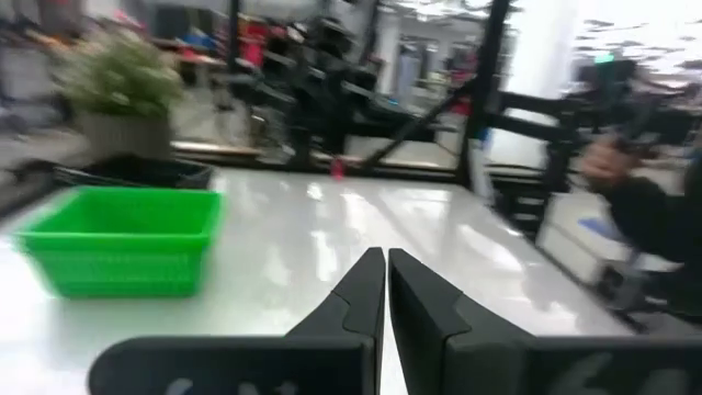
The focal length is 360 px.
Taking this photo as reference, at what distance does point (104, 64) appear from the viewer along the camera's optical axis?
502mm

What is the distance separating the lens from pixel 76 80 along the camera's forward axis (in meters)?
0.508

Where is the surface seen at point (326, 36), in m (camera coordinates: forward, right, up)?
(0.539, -0.042, 0.250)

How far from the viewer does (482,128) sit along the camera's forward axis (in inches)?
28.64

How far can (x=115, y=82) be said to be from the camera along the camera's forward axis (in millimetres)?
516

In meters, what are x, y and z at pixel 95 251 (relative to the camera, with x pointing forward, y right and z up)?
(0.298, -0.219, -0.043)

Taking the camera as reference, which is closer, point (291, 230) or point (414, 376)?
point (414, 376)

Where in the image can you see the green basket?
(122, 235)

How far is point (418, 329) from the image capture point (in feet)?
0.237

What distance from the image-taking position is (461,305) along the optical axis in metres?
0.068

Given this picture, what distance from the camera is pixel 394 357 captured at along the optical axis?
0.278 metres

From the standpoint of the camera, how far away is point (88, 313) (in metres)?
0.291

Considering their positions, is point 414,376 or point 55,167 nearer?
point 414,376

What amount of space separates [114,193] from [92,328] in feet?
0.549

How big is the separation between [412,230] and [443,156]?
32.8cm

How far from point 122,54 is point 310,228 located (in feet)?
1.243

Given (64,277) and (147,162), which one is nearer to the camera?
(64,277)

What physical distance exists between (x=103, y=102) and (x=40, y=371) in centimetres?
42.3
